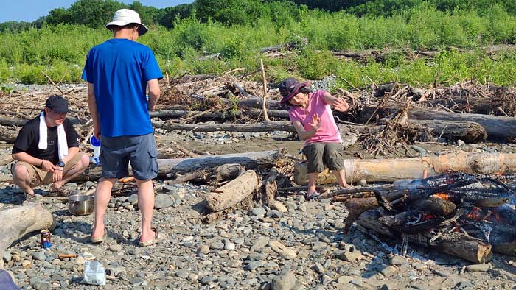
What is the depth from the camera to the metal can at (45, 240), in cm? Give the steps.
Opposite edges: (44, 229), (46, 248)
Real span across the view ≈ 15.5 cm
Span in the image = √((46 − 44)² + (248 − 229)²) = 19 px
Focal length ≈ 580 px
Depth = focal length × real span ÷ span in the image = 580 × 15.5 ÷ 19 = 473.2 cm
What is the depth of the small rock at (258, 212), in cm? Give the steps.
Opposite edges: (250, 212), (266, 211)
Real span across the view ≈ 14.7 cm
Span in the image = √((266 − 250)² + (212 − 211)²) = 16 px
Depth = focal length × real span ÷ span in the image = 580 × 14.7 ÷ 16 = 532.9 cm
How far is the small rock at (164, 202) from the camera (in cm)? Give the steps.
Opposite edges: (154, 201), (174, 201)
Real span across the view ≈ 19.8 cm
Span in the image = 174 − 154 = 20 px
Depth = focal length × real span ÷ span in the image = 580 × 19.8 ÷ 20 = 574.2 cm
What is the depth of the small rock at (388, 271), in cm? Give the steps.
Opposite edges: (377, 269), (397, 269)
Real span across the view ≈ 14.0 cm
Span in the image = 397 − 377 = 20 px
Depth = focal length × real span ÷ span in the image = 580 × 14.0 ÷ 20 = 406.0 cm
